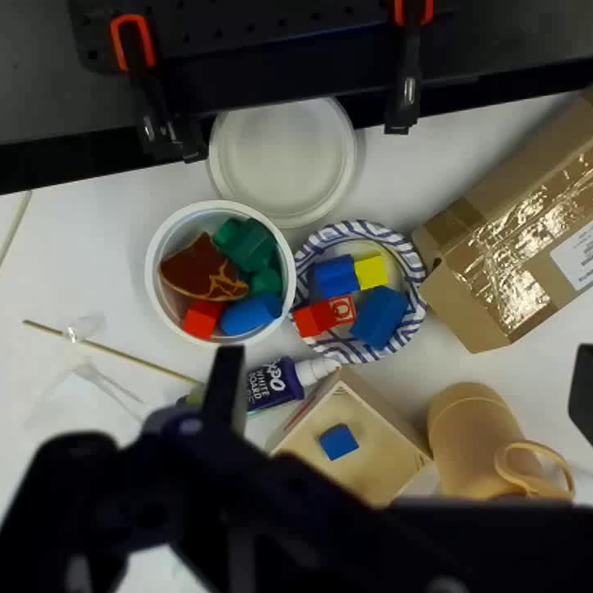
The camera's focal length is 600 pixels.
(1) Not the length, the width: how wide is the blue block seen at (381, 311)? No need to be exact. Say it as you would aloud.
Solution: forty-three millimetres
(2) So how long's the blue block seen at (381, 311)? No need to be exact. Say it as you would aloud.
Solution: sixty-one millimetres
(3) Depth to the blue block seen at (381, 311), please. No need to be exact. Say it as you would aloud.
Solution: six hundred seventeen millimetres
